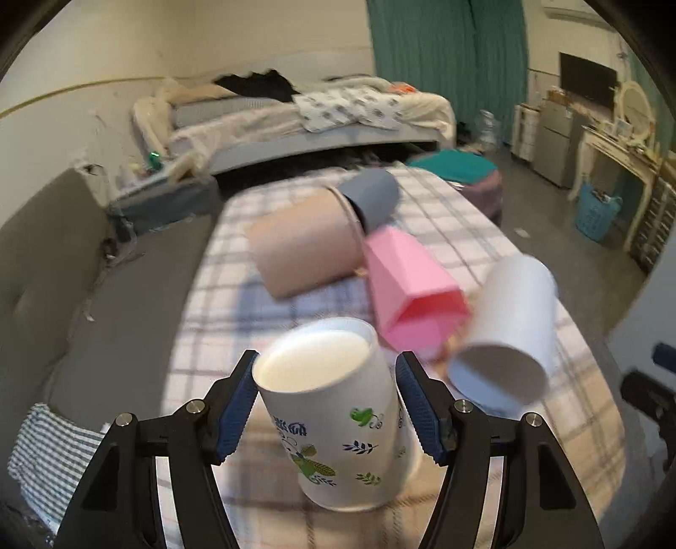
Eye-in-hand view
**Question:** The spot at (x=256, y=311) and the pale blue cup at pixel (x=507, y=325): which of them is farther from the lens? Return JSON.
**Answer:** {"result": "spot at (x=256, y=311)"}

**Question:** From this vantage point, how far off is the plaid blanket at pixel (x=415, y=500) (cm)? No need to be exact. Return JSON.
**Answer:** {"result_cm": 11}

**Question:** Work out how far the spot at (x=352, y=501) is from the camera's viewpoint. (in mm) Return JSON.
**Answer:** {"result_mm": 97}

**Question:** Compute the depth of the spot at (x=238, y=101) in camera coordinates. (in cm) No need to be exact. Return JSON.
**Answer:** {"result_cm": 135}

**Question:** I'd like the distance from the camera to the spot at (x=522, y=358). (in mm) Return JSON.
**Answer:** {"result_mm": 107}

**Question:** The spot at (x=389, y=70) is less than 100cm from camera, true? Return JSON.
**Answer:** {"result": false}

